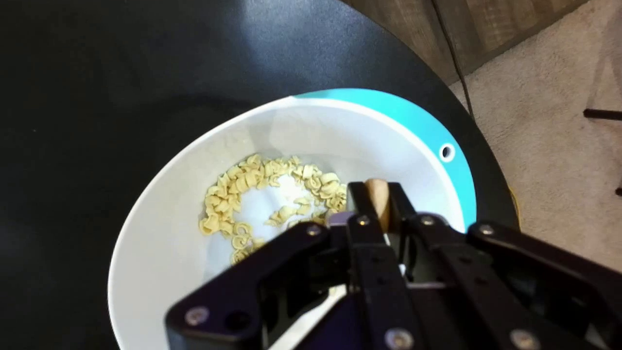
The surface at (410, 314) or the surface at (241, 48): which one is farther away from the camera?
the surface at (241, 48)
depth of the surface at (189, 106)
Measure in millimeters.
380 mm
60 mm: is the surface at (363, 247) farther than that from the camera? Write 1 for yes and 0 for no.
1
I want the one farther from the camera, the surface at (25, 241) or the surface at (484, 20).
the surface at (484, 20)
depth of the surface at (590, 74)
Measure in millimeters.
1346 mm
Using depth, how far is the surface at (590, 74) from the surface at (484, 20), in millimeters?
510 mm
